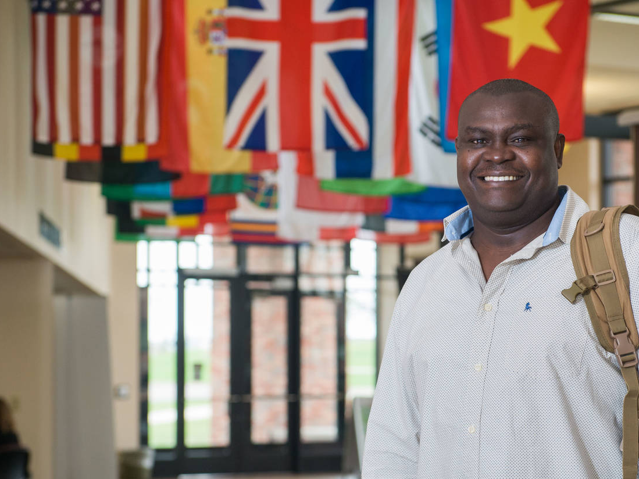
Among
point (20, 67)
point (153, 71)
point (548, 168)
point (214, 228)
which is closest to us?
point (548, 168)

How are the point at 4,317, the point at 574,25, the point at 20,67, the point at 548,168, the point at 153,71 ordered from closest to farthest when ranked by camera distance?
1. the point at 548,168
2. the point at 574,25
3. the point at 153,71
4. the point at 20,67
5. the point at 4,317

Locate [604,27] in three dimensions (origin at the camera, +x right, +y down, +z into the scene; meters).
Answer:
(2.57, -1.92, 9.26)

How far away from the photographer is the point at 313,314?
643 inches

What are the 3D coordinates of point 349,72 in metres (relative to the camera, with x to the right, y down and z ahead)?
(0.16, -0.89, 5.55)

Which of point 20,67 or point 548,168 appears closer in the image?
point 548,168

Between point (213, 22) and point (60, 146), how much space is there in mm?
1451

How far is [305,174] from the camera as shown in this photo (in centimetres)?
664

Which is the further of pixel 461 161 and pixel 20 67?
pixel 20 67

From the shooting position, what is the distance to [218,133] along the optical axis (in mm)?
5965

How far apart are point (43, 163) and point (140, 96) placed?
3297mm

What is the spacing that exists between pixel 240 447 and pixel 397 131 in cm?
1075

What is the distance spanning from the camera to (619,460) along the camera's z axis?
5.41ft

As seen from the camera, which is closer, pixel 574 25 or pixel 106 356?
pixel 574 25

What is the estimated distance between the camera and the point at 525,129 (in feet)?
5.77

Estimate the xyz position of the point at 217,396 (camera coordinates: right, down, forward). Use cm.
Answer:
(-155, 238, 1584)

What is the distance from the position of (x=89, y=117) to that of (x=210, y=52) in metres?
1.06

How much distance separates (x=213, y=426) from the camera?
15779 millimetres

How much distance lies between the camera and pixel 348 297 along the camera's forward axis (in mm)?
16514

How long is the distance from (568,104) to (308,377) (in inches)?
462

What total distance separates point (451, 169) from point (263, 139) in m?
1.26

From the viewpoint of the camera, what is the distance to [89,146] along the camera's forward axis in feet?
23.4

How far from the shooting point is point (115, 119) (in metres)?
6.41
